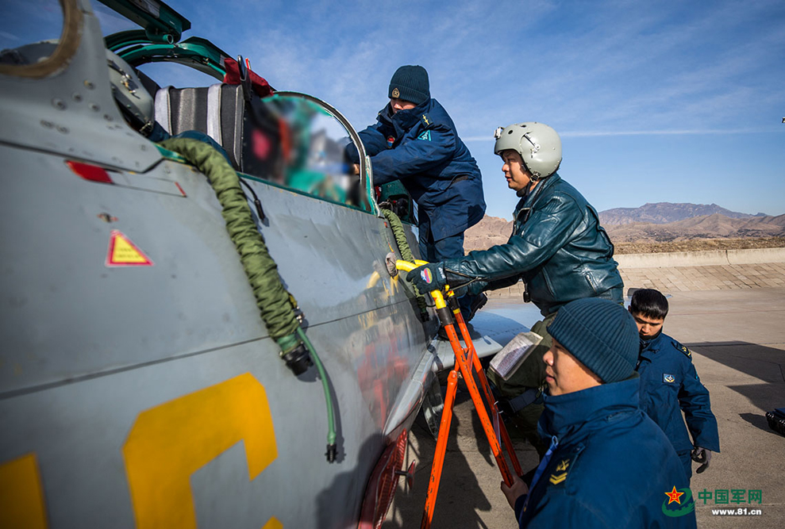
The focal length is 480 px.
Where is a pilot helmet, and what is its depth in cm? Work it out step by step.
Pixel: (131, 94)
Opposite edges: (109, 50), (149, 132)
Apparent span = √((149 - 109)² + (132 - 50)²) = 91 px
Real span ≈ 23.6 cm
Depth = focal length · real span / apparent span = 480 · 23.6 / 91 = 124.5 cm
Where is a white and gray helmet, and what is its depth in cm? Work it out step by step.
Pixel: (532, 147)
Opposite edges: (498, 128), (560, 162)
Apparent span = √((560 - 498)² + (162 - 128)²) = 71 px
Real span ≈ 31.9 cm
Depth = focal length · real span / apparent span = 480 · 31.9 / 71 = 215.7 cm
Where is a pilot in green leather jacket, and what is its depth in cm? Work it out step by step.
Pixel: (535, 257)
Opposite edges: (540, 454), (544, 126)
Apparent span = √((544 - 540)² + (454 - 126)²) = 328 px
Real span ≈ 141.7 cm
Depth = focal length · real span / apparent span = 480 · 141.7 / 328 = 207.4 cm
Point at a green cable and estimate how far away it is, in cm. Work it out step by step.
Pixel: (255, 259)
Opposite edges: (196, 140), (334, 459)
Apparent span = √((334 - 196)² + (459 - 140)²) = 348 px
Real span ≈ 75.9 cm
Depth = focal length · real span / apparent span = 480 · 75.9 / 348 = 104.7 cm
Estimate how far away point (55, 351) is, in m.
0.74
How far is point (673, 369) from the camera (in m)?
2.03
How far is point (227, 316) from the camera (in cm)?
97.9
